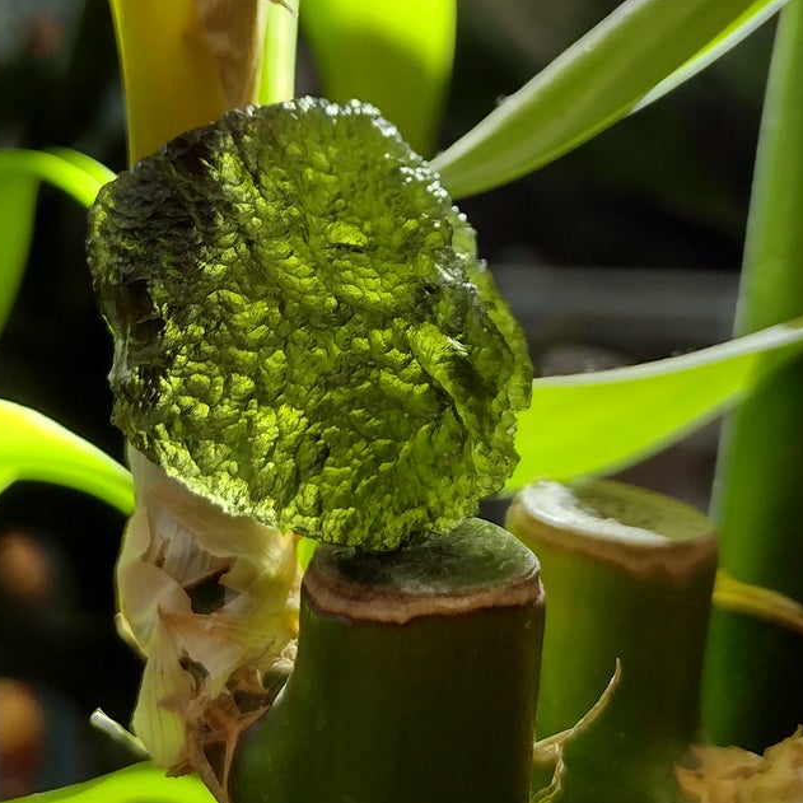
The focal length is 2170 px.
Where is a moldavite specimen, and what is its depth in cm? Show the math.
Position in the image: (306, 327)
Endpoints: (159, 150), (467, 513)
Span in pixels = sqrt((467 - 159)^2 + (513 - 150)^2) = 476 px
Real span ≈ 2.7 cm
Distance from the camera = focal length * real span / span in pixels = 2170 * 2.7 / 476 = 12.3 cm
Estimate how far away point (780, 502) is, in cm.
16.7
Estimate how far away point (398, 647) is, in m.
0.121
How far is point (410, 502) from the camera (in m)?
0.124
